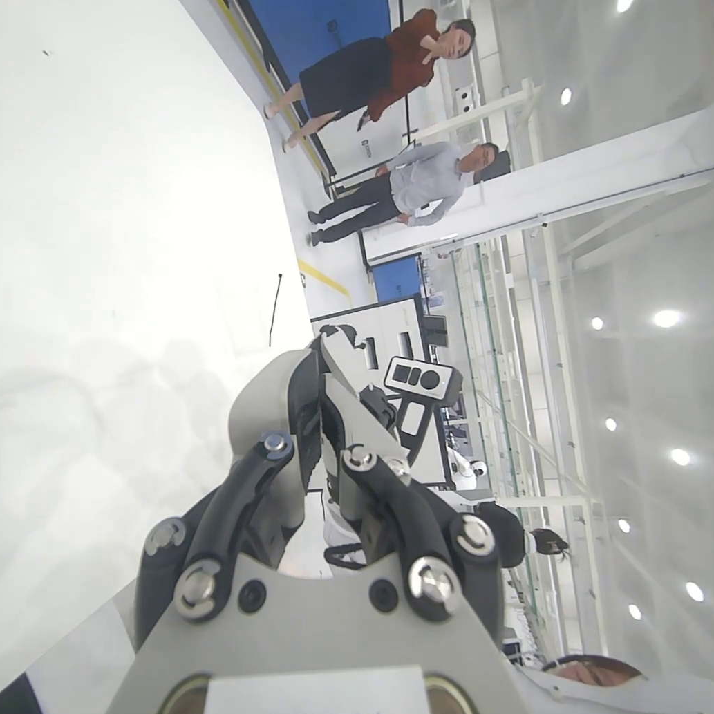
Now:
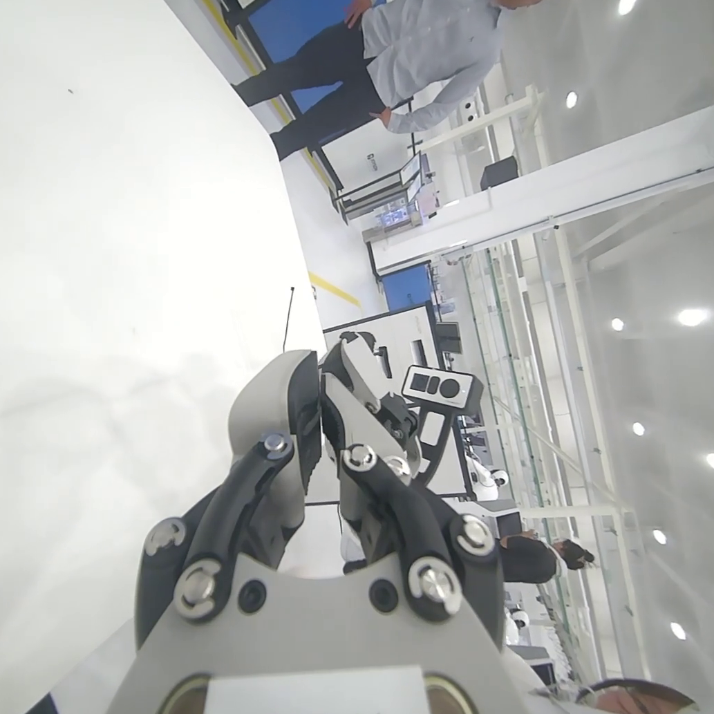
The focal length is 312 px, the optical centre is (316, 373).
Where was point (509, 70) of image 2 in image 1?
[506, 62]
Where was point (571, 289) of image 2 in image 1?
[555, 287]
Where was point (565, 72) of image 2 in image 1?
[562, 67]
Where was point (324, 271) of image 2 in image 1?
[314, 259]
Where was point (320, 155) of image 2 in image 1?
[314, 139]
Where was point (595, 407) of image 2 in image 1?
[571, 402]
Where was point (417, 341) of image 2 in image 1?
[404, 333]
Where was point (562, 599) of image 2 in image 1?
[532, 583]
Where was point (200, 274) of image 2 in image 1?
[186, 259]
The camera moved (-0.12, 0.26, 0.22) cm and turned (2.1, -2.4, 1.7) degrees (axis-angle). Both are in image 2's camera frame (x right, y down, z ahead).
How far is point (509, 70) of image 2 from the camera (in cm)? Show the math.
Same point in image 1: (506, 62)
Lens distortion: too large to triangulate
Depth by eye ≈ 392.3 cm
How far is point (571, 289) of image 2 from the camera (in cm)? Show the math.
Same point in image 1: (555, 287)
Lens distortion: small
Corrected for the turn = (555, 287) rotated by (-2.1, 2.4, -1.7) degrees = (571, 289)
Disparity in x = 571 - 571 = 0 px, too small to triangulate
Depth by eye ≈ 378.7 cm
